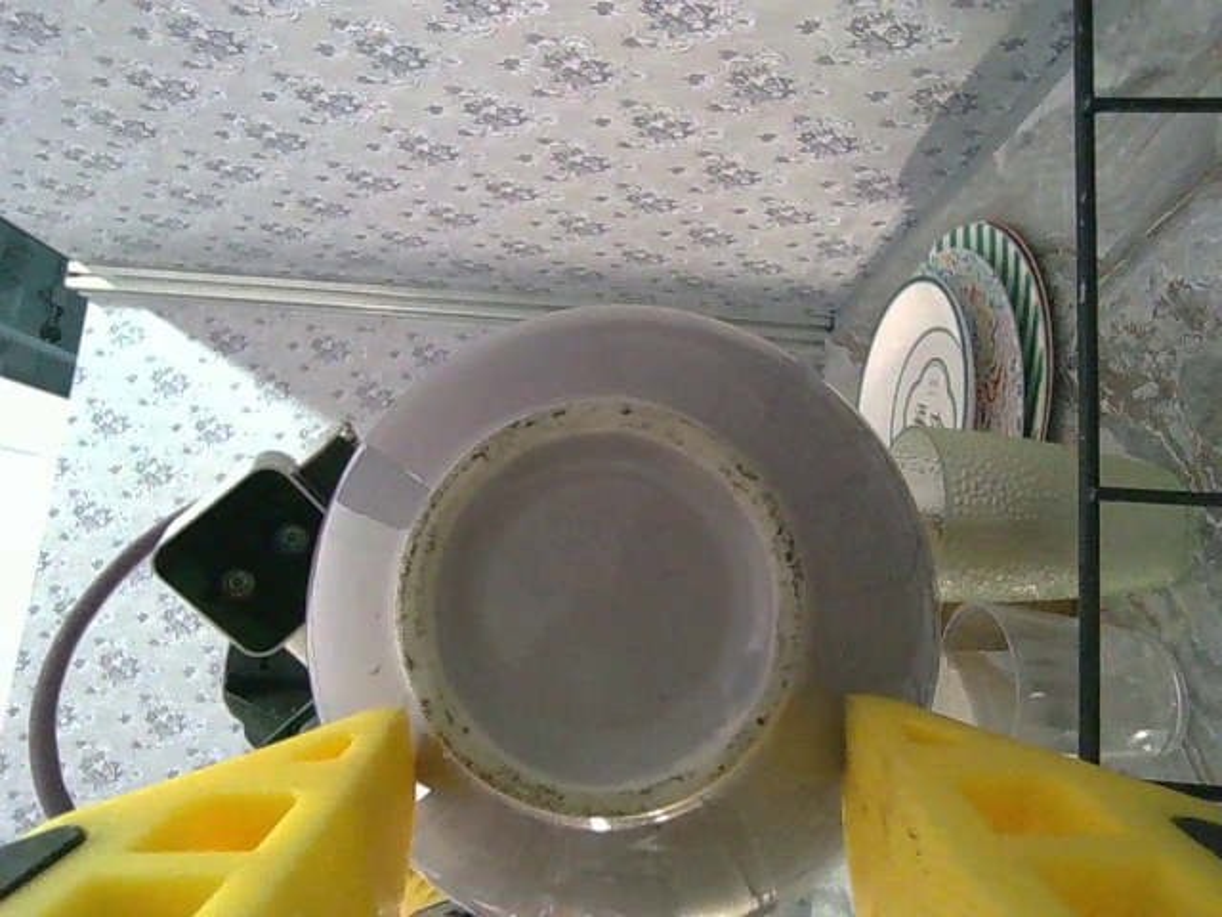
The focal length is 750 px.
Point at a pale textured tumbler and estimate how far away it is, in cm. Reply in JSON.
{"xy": [1032, 516], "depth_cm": 30.3}
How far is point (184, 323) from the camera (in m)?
0.942
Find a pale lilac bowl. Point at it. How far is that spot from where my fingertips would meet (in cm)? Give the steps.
Where the fingertips would meet: pixel (621, 741), depth ≈ 9.3 cm
Pale lilac bowl: pixel (611, 612), depth ≈ 9.1 cm
Ahead = object depth − fingertip depth = 9.1 − 9.3 = -0.2 cm
Right of the fingertips ≈ -0.1 cm
Down from the fingertips ≈ -1.7 cm
Distance = √(ahead² + right² + down²) = √((-0.2)² + (-0.1)² + (-1.7)²) = 1.7 cm
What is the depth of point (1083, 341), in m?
0.209
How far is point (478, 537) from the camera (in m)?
0.090
